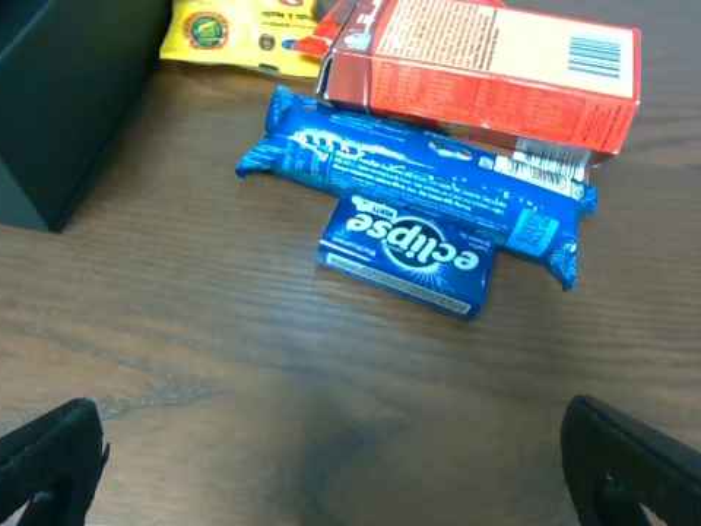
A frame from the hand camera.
<question>Does the Eclipse gum pack at column 415, row 254 appear deeper in the image than point column 79, row 452?</question>
<answer>yes</answer>
<question>Please compare point column 212, row 231 and point column 117, row 504 and say which is nearer to the camera. Tell me briefly.</question>
<answer>Point column 117, row 504, by the look of it.</answer>
<question>camera to point column 297, row 322 distance pls
Tell me briefly.</question>
<answer>Somewhere near 21.4 centimeters.</answer>
<question>Estimate depth: point column 438, row 51. Tell me briefly.</question>
<answer>Depth: 22.0 centimeters.</answer>
<question>How far is it from point column 50, row 376 over to the Eclipse gum pack at column 415, row 254? Tell me briefly.</question>
<answer>Somewhere around 16.2 centimeters.</answer>
<question>Camera-to-point column 300, row 367 range? Tell me briefly.</question>
<answer>About 20.3 centimeters.</answer>
<question>How far from the camera would you say point column 50, row 376 is? Answer in a sentence.</question>
<answer>I'd say 18.6 centimeters.</answer>
<question>Say how far point column 212, row 231 is from point column 297, row 322. Tell me briefly.</question>
<answer>About 6.5 centimeters, straight-line.</answer>
